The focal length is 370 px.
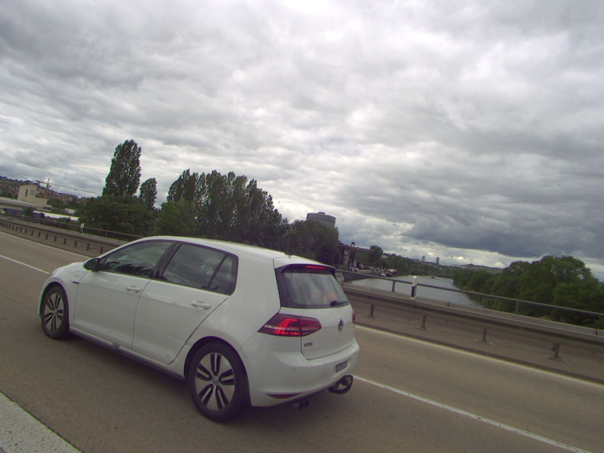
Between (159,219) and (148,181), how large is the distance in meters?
7.74

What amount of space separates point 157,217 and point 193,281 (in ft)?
249

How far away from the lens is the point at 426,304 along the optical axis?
8.87 meters

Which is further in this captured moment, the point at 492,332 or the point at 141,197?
the point at 141,197

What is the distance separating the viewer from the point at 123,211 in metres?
55.0

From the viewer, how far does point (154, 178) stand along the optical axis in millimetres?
75600

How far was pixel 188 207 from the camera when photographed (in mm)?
74026

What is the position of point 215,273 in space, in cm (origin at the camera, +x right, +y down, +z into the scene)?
(-79, 41, 335)

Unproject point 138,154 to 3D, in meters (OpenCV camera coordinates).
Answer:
(-28.92, -12.17, 65.10)

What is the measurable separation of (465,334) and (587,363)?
91.6 inches

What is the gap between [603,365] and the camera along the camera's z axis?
7.80m

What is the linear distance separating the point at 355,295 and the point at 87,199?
62.4 meters

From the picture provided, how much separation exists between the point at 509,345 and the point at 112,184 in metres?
66.0

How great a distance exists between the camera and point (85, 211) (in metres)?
55.8

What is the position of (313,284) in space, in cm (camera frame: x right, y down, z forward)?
(9, 44, 294)

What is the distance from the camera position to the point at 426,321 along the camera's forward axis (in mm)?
9170

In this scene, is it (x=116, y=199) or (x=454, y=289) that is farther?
(x=116, y=199)

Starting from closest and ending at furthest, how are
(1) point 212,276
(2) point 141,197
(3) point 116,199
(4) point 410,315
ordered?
(1) point 212,276, (4) point 410,315, (3) point 116,199, (2) point 141,197

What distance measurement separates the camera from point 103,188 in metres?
62.7

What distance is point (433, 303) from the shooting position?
32.6ft

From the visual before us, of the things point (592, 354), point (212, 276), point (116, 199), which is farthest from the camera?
point (116, 199)

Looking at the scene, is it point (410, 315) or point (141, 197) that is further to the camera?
point (141, 197)

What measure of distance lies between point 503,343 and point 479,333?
712 millimetres
